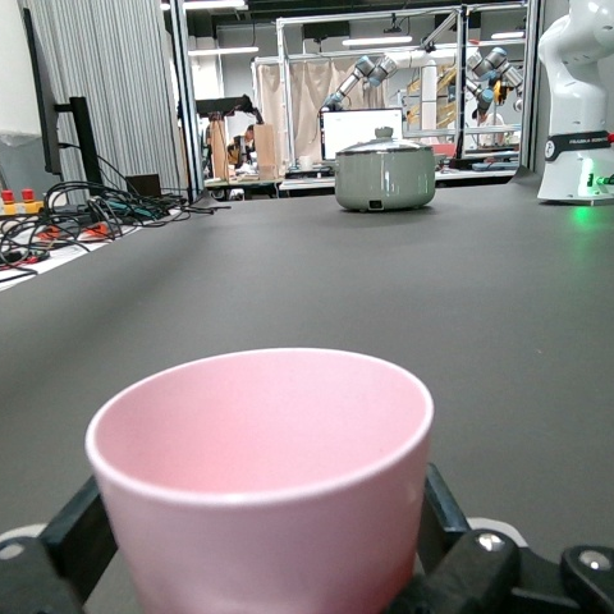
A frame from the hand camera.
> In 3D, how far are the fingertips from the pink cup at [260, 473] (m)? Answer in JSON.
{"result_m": 0.024}
